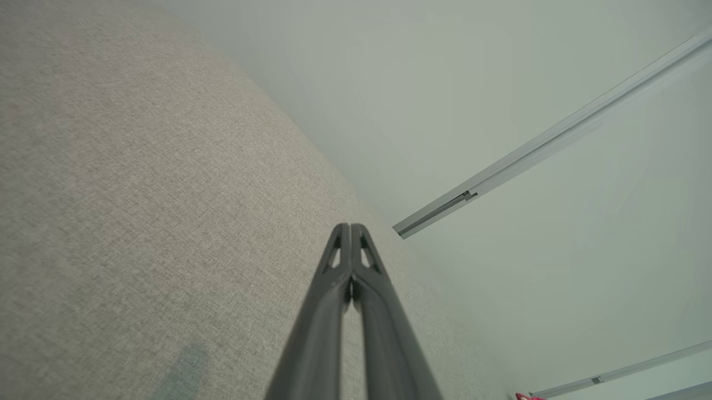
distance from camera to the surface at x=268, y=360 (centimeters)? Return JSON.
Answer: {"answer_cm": 16.4}
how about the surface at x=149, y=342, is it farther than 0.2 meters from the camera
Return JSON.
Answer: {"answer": false}
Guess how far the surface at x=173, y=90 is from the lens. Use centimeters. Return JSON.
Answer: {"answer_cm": 23.1}
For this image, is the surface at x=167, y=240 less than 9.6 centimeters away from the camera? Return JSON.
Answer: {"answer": false}
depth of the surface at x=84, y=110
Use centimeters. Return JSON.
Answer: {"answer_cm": 16.2}
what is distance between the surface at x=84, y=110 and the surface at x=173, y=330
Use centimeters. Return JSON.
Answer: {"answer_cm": 14.6}
